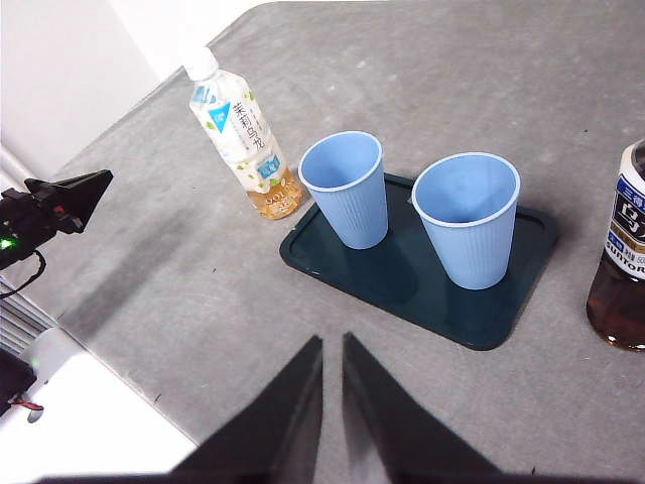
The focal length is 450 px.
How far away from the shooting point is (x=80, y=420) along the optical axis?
47.2cm

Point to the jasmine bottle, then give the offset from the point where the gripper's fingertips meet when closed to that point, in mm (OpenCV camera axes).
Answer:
(243, 136), offset (-89, -134, 336)

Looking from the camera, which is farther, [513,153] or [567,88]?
[567,88]

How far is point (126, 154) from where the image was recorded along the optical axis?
78.7cm

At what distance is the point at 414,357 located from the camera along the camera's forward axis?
40.1 centimetres

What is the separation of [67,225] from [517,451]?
0.472 m

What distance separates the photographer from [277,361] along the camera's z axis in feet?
1.448

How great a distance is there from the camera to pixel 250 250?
0.549 metres

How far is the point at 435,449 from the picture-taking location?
0.071 m

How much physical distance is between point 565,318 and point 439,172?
0.161 meters

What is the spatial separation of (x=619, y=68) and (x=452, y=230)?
377mm

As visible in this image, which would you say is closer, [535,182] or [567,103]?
[535,182]

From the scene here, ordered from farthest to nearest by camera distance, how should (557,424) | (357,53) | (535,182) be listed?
(357,53), (535,182), (557,424)

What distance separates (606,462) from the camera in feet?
1.025

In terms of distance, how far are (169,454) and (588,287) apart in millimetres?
400

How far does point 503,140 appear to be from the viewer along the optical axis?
1.742 ft

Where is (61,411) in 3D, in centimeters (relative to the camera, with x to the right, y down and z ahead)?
(-28.7, 18.3, 48.7)

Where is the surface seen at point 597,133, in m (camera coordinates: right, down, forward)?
(0.288, -0.116, 0.494)
